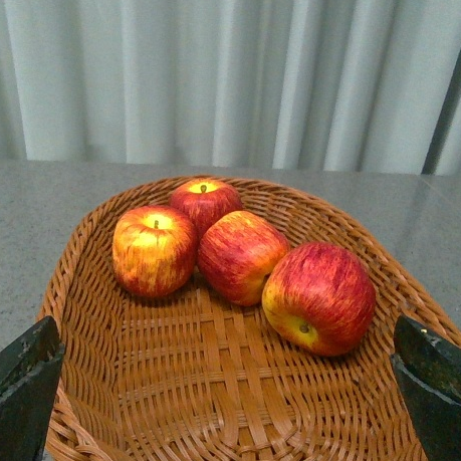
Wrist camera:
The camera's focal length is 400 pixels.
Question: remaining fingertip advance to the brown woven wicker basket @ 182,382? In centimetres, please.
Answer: ~9.8cm

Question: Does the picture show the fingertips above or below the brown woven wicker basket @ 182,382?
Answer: above

